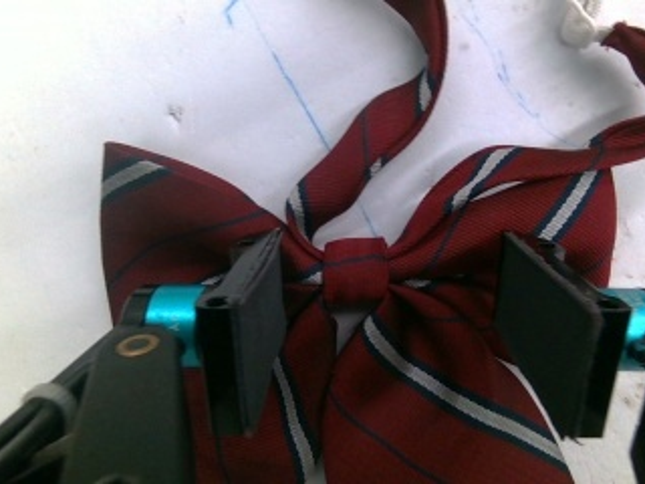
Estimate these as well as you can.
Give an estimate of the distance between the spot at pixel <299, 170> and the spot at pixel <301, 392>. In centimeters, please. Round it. 6
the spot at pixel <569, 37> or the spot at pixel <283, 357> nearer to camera spot at pixel <283, 357>
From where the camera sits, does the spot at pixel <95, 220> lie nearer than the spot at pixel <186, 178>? no
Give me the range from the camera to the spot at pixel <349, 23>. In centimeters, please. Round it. 12
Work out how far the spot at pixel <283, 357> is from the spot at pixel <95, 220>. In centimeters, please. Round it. 7
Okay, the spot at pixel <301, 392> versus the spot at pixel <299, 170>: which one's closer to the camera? spot at pixel <301, 392>
